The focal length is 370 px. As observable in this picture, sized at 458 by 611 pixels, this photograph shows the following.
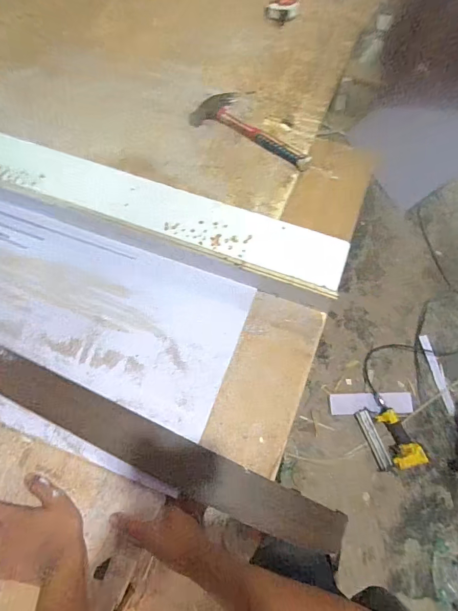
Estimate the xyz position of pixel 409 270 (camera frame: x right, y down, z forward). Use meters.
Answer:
(0.767, -0.149, 1.558)

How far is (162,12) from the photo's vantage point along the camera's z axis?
37.15 inches

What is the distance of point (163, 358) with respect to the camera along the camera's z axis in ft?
1.948

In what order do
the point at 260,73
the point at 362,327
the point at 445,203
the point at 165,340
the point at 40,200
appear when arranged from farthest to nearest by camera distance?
the point at 445,203, the point at 362,327, the point at 260,73, the point at 40,200, the point at 165,340

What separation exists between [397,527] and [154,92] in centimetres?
144.5

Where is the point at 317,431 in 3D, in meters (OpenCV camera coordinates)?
(0.317, 0.450, 1.310)

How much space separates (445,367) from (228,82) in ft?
4.122

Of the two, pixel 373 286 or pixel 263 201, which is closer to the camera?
pixel 263 201

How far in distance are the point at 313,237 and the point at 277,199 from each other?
0.374 ft

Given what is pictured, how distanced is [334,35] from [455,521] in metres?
1.498

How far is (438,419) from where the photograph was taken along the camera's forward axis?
52.31 inches

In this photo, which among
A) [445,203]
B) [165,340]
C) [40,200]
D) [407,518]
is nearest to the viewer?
[165,340]

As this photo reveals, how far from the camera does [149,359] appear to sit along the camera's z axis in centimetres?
59.1

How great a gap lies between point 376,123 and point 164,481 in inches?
78.03

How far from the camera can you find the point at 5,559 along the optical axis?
0.470 m

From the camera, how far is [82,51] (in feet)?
2.935

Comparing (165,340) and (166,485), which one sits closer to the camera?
(166,485)

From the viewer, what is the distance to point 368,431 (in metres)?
1.281

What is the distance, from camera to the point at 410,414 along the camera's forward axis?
1.347m

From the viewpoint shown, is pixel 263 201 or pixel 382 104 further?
pixel 382 104

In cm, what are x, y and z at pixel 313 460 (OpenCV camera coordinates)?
(29.4, 53.8, 127.6)

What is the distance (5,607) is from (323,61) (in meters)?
1.181

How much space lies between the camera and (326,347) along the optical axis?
1406 mm
